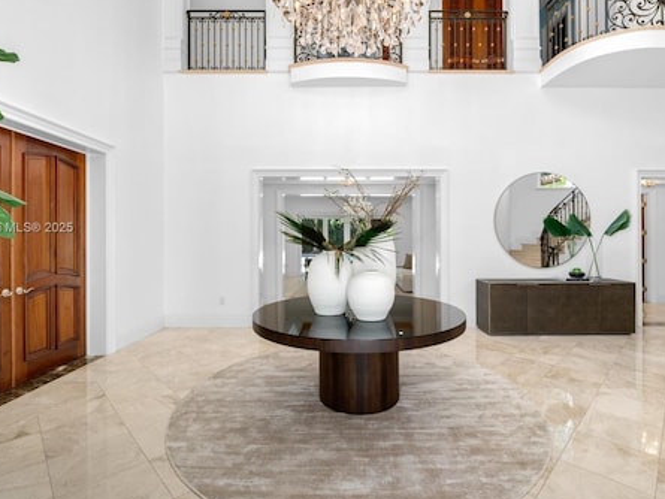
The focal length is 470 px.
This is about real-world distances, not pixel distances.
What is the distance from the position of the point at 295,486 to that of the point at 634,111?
6413 mm

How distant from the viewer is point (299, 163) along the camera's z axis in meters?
6.40

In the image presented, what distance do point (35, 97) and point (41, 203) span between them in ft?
3.15

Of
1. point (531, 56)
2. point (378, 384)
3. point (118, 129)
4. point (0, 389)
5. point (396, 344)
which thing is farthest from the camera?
point (531, 56)

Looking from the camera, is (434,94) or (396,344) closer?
(396,344)

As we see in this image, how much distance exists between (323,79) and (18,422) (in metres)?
4.79

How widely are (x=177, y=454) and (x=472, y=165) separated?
16.6 ft

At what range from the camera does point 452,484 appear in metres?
2.37

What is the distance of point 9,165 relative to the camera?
12.9 ft

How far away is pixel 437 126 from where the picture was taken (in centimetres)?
627

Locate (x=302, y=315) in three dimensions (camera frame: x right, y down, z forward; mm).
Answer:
(-212, 485, 3518)

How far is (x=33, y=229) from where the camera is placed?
14.1 feet

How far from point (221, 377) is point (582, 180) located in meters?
5.22

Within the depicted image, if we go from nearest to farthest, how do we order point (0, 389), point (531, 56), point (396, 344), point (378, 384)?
point (396, 344)
point (378, 384)
point (0, 389)
point (531, 56)

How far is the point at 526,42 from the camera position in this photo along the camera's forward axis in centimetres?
620

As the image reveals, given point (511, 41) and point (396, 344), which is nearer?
point (396, 344)

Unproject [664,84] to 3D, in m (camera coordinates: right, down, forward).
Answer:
(4.37, -2.17, 5.85)

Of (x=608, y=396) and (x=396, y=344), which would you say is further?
(x=608, y=396)

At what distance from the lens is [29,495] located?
7.89 feet

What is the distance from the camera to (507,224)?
631cm

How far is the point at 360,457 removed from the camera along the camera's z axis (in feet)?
8.73

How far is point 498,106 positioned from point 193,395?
16.9ft

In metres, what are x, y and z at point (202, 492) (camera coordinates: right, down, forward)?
(-0.62, 1.17, 2.37)
